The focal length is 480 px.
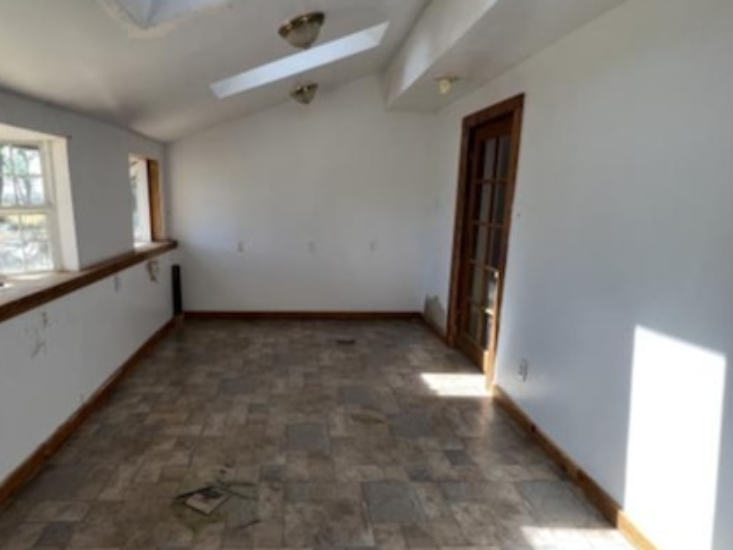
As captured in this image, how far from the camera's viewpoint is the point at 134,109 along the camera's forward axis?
3295 millimetres

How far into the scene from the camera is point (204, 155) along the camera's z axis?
16.8 ft

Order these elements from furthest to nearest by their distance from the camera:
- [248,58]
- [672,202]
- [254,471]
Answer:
[248,58]
[254,471]
[672,202]

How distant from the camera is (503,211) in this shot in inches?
148

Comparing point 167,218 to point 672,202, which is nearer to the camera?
point 672,202

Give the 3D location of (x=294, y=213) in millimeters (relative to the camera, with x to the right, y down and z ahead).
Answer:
(-841, -680, 5394)

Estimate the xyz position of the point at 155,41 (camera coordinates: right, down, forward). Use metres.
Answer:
(-1.00, -1.10, 2.21)

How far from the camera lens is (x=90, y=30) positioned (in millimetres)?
1877

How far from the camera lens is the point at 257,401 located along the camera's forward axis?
3.31 m

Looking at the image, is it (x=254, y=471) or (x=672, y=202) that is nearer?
(x=672, y=202)

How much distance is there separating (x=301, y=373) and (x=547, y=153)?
2.34 metres

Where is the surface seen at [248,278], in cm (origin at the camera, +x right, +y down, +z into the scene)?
(-139, 5, 546)

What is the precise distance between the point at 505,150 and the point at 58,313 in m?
3.29

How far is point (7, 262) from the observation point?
2.73 m

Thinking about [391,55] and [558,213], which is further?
[391,55]

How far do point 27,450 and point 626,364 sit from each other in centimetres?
293

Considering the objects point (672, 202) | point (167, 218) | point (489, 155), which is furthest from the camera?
point (167, 218)

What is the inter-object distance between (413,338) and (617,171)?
2.94 m

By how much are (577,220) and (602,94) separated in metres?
0.60

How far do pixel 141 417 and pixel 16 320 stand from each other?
42.5 inches

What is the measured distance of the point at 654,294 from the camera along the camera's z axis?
2.13m

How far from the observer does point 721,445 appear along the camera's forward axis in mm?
1777

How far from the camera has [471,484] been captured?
2.51 meters
